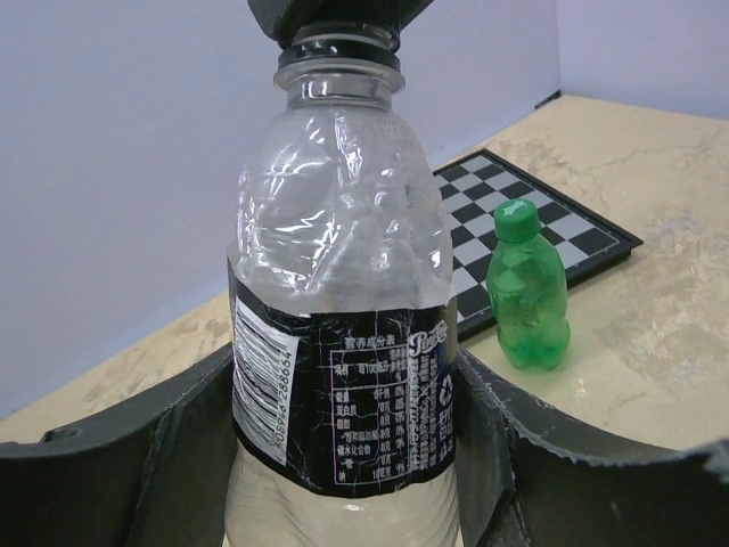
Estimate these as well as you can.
I'm wondering how far pixel 475,514 is from pixel 644,344. In cm, please. Reply in plain English.
The straight-line distance between pixel 644,344 and pixel 475,514 is 34.7 cm.

Is pixel 643,238 further back in the scene than pixel 510,245? Answer yes or no.
Yes

What's the distance from my viewpoint to pixel 475,514 (cm)? Reply in plain English.
Looking through the camera, pixel 475,514 is about 10.1 cm away.

Of pixel 644,344 and pixel 33,82, which is a longer way from the camera? Reply in plain English.
Looking at pixel 644,344 and pixel 33,82, the one further back is pixel 33,82.

